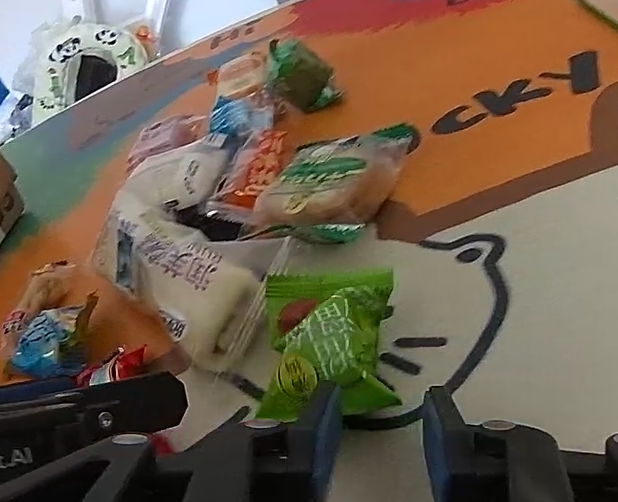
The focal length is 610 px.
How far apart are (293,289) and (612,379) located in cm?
10.3

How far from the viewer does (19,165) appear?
1.892 ft

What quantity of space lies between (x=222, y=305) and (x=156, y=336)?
0.206 ft

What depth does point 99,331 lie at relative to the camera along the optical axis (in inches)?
10.97

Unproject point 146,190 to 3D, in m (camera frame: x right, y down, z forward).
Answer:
(-0.082, -0.030, 0.299)

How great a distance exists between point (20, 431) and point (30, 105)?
6.187 feet

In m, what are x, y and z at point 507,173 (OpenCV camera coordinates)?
(0.083, -0.033, 0.246)

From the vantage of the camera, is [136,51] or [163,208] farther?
[136,51]

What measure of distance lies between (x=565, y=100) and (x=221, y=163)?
0.574 ft

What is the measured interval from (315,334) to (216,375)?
7.5 centimetres

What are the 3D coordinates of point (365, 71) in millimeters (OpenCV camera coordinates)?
(36, -117, 386)

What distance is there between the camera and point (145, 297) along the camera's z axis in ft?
0.764

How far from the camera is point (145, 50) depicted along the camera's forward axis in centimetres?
170.6

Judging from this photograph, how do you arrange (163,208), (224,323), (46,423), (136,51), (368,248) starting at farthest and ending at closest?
(136,51) → (163,208) → (368,248) → (224,323) → (46,423)

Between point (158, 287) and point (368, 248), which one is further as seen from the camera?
point (368, 248)

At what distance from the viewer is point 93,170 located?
1.495ft

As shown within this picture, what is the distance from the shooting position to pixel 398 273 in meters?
0.227

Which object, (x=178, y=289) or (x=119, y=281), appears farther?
(x=119, y=281)

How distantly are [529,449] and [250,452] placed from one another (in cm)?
4.4

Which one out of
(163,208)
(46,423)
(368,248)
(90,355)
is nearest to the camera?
(46,423)

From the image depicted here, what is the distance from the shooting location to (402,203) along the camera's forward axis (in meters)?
0.260

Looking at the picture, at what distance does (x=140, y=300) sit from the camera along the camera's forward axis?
0.787 ft

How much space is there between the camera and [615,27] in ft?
1.020
